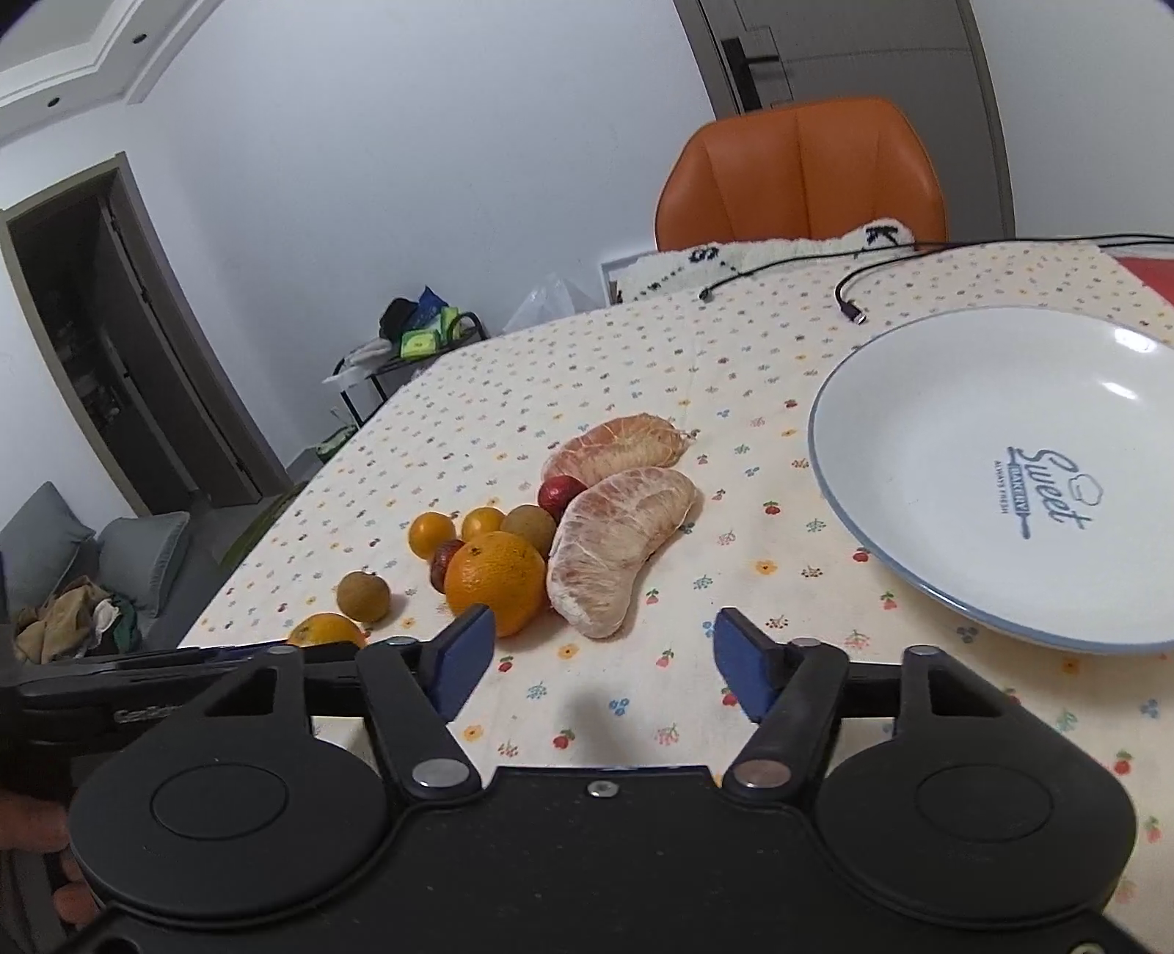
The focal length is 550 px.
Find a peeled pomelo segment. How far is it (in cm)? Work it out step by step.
Position in the image: (621, 518)
Edges: (565, 513), (644, 561)
Apparent size = sqrt((644 - 565)**2 + (561 - 513)**2) = 92 px
Physical size ~ 3.9 cm
Distance from the camera = focal length * physical size / apparent size = 550 * 3.9 / 92 = 23.3 cm
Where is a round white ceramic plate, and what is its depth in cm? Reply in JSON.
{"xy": [996, 452], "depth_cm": 19.2}
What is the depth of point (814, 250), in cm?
69.3
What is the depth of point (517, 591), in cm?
20.5
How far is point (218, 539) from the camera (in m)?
2.409
